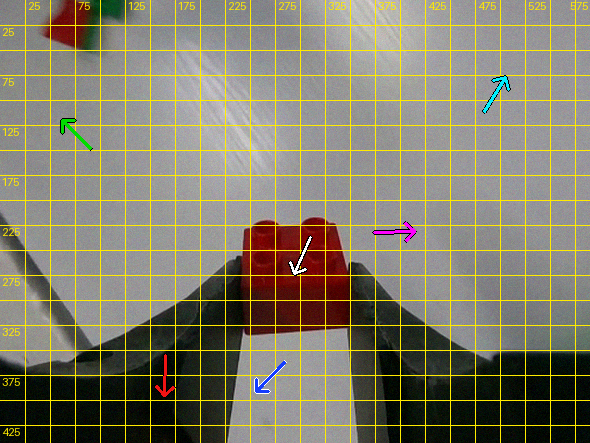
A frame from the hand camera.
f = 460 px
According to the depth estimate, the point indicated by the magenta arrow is 291 millimeters from the camera.
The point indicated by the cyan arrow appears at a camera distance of 263 millimeters.
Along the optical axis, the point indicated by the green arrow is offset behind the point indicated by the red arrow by 282 millimeters.
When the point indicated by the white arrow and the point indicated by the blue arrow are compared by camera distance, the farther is the point indicated by the blue arrow.
